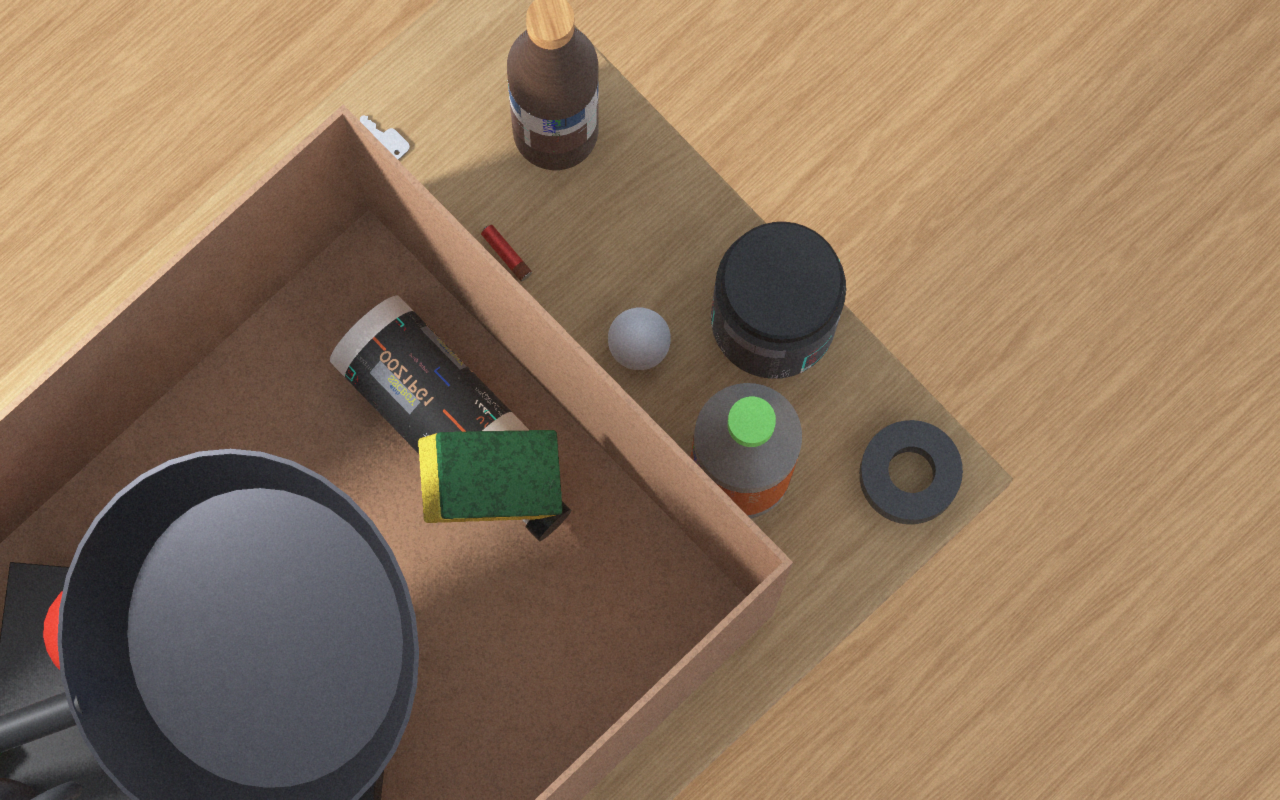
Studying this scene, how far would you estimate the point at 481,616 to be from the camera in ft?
6.730

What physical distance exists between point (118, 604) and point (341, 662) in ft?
0.496

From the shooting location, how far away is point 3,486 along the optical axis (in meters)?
1.964

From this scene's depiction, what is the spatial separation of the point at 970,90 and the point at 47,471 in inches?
52.97

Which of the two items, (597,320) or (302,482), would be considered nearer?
(302,482)

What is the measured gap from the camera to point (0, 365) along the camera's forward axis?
9.885 feet

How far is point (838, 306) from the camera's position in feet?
6.591

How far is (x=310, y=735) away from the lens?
1.879 meters

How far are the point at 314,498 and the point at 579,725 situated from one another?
0.281 meters

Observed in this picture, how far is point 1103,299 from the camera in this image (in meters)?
3.041

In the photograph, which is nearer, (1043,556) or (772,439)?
(772,439)

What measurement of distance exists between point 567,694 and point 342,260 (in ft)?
1.109

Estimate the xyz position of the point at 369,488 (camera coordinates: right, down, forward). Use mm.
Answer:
(-183, 60, 2069)

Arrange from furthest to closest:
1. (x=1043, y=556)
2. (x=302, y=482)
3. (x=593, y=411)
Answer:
(x=1043, y=556)
(x=593, y=411)
(x=302, y=482)

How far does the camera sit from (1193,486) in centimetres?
300.2

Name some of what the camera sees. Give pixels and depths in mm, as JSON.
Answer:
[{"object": "jar", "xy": [777, 300], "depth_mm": 1992}]

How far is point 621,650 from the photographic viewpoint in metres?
2.048

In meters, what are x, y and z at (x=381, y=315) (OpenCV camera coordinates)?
(-0.172, -0.056, 2.031)
